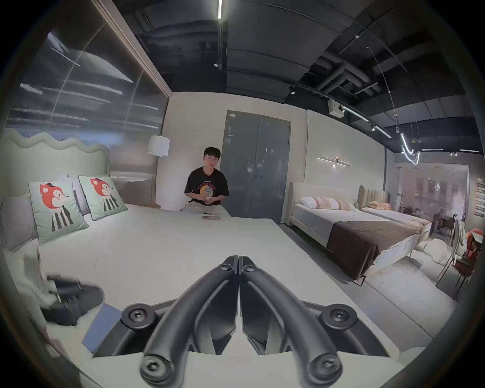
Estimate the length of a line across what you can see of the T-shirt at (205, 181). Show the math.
Physical span: about 49.8 cm
Edge pixels: (188, 177), (228, 187)
Span in pixels = sqrt((228 - 188)^2 + (187 - 177)^2) = 41 px
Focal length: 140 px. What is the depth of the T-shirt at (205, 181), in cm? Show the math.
Distance from the camera = focal length * physical span / span in pixels = 140 * 49.8 / 41 = 170.0 cm
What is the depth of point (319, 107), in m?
2.948
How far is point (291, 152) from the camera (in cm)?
299.2
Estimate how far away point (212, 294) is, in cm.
6.5
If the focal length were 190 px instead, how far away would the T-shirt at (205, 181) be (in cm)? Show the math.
Distance from the camera = focal length * physical span / span in pixels = 190 * 49.8 / 41 = 230.8 cm
